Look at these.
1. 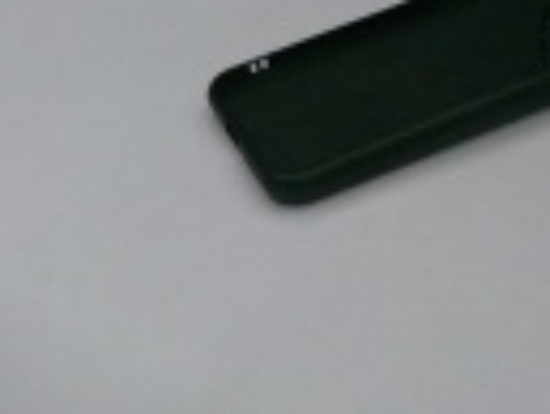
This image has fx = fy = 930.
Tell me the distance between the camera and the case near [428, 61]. 32.7 centimeters, roughly.
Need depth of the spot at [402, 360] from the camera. Maybe 22.4 centimeters.
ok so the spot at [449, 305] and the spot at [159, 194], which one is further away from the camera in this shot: The spot at [159, 194] is the more distant one.
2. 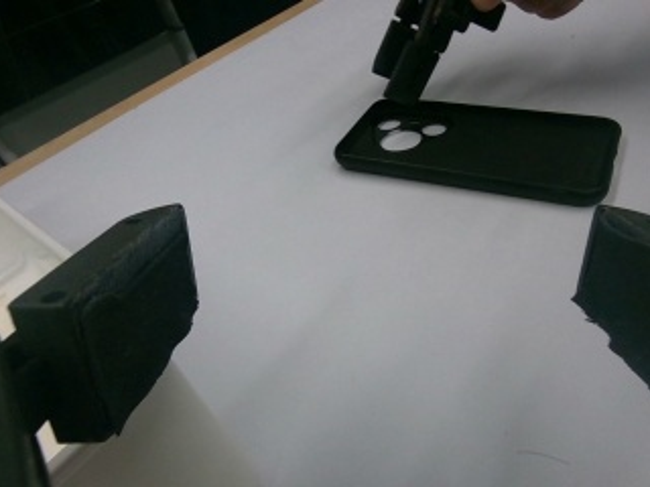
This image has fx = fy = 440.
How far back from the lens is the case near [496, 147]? Depth: 27.7 centimeters.
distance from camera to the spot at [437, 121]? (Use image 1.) Around 28.7 centimeters.
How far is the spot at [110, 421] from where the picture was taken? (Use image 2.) About 7.0 centimeters.
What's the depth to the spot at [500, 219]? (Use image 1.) It's 25.9 centimeters away.
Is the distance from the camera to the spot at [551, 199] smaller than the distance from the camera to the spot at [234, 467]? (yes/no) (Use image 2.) no
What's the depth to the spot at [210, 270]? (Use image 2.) Estimated at 25.7 centimeters.
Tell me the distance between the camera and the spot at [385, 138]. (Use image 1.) 29.5 centimeters or so.
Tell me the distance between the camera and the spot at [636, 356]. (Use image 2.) 7.5 centimeters, roughly.
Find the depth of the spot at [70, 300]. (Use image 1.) 26.5 centimeters, roughly.
